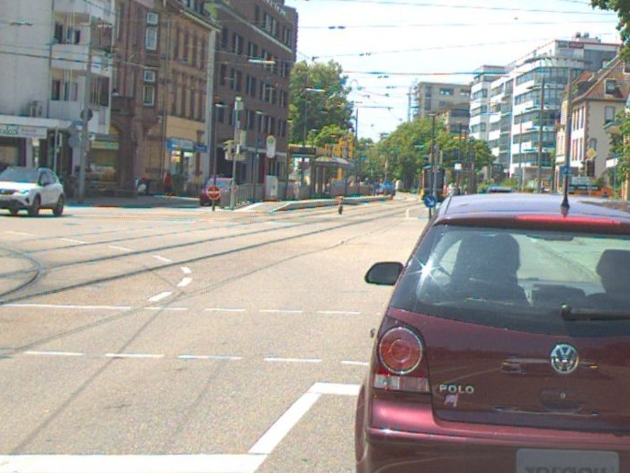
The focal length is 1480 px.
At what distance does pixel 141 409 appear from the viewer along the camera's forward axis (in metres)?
9.99

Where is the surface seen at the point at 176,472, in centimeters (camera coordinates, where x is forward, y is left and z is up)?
(792, 70, -116)

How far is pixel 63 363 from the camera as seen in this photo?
12.5m

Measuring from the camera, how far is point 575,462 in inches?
212

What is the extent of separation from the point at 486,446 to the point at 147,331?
9.84m

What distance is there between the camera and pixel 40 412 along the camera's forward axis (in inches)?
391

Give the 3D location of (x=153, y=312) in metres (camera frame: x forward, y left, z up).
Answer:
(17.12, 1.77, -0.80)

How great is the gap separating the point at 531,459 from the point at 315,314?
11714 millimetres

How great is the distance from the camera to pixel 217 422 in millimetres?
9495

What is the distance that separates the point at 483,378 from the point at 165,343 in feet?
28.8

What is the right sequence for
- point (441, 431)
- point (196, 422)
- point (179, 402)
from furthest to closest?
point (179, 402) → point (196, 422) → point (441, 431)

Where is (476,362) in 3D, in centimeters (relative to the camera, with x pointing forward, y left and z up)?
(552, -60, -45)

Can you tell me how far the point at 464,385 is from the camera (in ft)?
18.0

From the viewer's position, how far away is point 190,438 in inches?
349

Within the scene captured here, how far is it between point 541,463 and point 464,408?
348mm

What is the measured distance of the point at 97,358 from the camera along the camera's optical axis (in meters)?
12.9

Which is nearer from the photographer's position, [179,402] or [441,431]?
[441,431]

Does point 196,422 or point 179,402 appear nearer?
point 196,422

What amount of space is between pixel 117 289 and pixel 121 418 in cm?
1136

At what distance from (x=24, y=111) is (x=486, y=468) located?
71025 millimetres

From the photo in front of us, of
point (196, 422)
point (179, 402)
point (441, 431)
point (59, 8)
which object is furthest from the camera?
point (59, 8)

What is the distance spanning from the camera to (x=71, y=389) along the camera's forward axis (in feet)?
35.8
